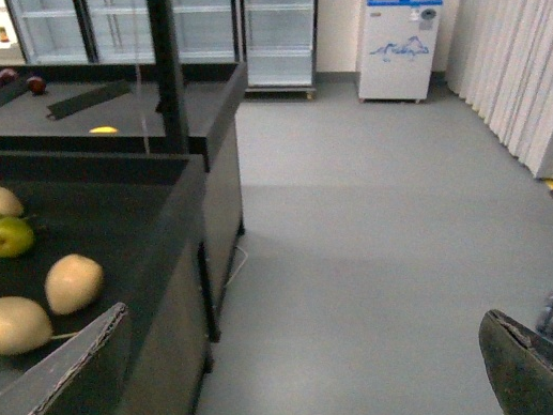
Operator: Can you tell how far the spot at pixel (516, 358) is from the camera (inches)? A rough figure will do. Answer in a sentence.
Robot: From the viewpoint of this photo, the spot at pixel (516, 358) is 3 in away.
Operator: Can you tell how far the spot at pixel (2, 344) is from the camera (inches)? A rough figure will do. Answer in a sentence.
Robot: From the viewpoint of this photo, the spot at pixel (2, 344) is 22 in away.
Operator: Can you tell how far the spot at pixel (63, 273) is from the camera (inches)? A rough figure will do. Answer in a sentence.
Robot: From the viewpoint of this photo, the spot at pixel (63, 273) is 26 in away.
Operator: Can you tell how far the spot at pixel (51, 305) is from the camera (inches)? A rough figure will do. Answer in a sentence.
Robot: From the viewpoint of this photo, the spot at pixel (51, 305) is 26 in away.
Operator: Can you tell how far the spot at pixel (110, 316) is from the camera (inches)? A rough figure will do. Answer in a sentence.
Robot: From the viewpoint of this photo, the spot at pixel (110, 316) is 4 in away.
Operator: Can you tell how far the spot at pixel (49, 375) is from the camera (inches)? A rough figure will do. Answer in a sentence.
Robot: From the viewpoint of this photo, the spot at pixel (49, 375) is 3 in away.
